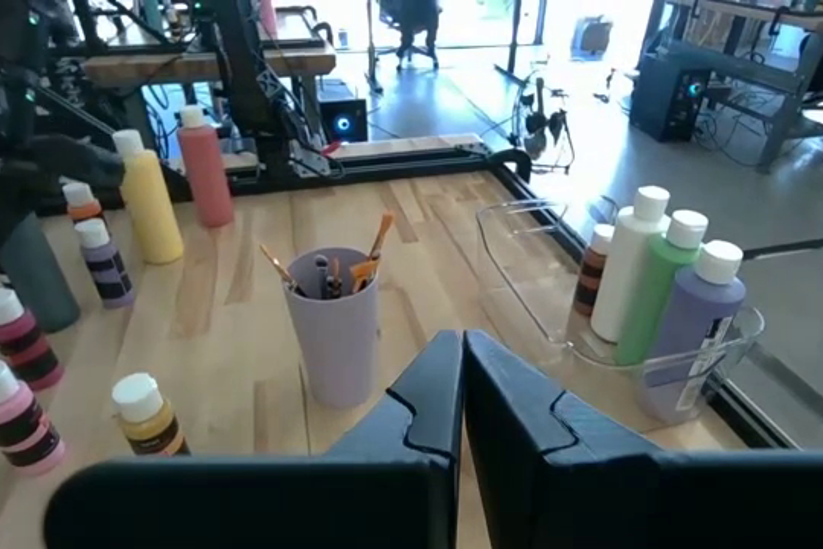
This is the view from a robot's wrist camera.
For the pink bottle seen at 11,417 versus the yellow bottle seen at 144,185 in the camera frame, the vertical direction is down.
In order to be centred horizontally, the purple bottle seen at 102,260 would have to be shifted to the right.
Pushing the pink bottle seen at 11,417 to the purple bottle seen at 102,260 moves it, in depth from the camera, farther
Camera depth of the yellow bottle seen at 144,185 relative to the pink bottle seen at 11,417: farther.
